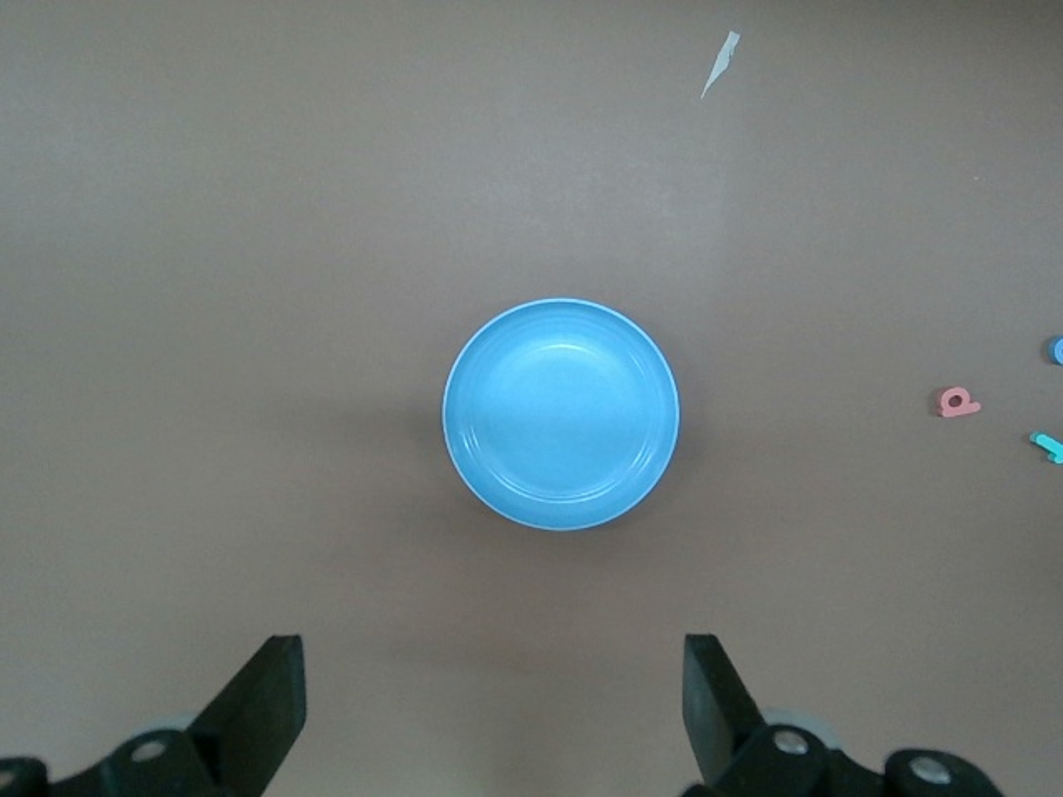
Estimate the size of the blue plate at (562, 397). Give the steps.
Physical size ≈ 19.7 cm
Opposite edges: (478, 332), (643, 497)
Size in pixels = √((643 - 478)² + (497 - 332)²) = 233 px
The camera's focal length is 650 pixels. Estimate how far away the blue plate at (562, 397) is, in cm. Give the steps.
Distance = focal length · physical size / size in pixels = 650 · 19.7 / 233 = 55.0 cm
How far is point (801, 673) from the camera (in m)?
0.595
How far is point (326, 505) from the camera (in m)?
0.584
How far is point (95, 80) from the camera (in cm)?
52.6
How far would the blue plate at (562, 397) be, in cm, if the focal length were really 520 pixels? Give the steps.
Distance = focal length · physical size / size in pixels = 520 · 19.7 / 233 = 44.0 cm
